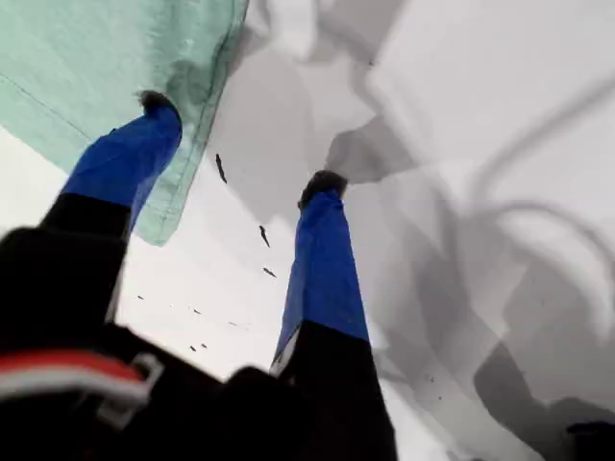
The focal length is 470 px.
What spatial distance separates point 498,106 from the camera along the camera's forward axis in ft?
0.408

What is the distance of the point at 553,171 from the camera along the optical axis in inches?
5.09

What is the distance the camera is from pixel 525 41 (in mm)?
113

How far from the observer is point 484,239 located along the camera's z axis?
153 mm

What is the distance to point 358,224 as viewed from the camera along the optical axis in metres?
0.173
